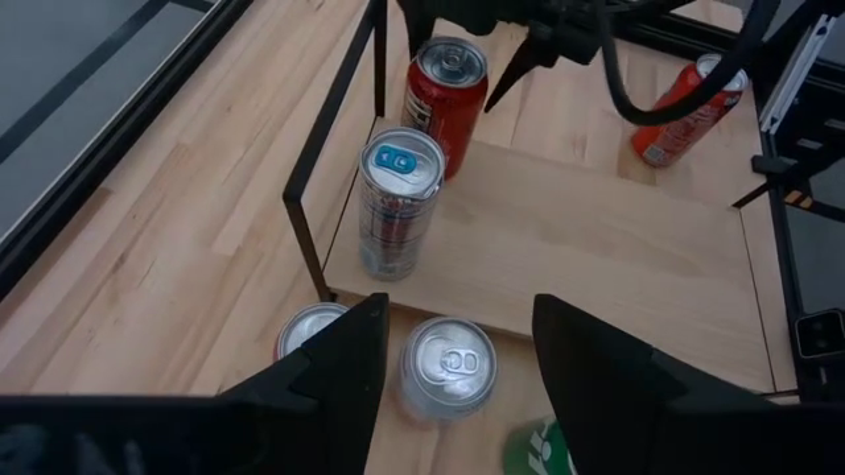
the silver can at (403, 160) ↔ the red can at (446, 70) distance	4 inches
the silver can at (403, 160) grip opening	2 inches
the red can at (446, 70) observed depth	13 inches
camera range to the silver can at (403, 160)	10 inches
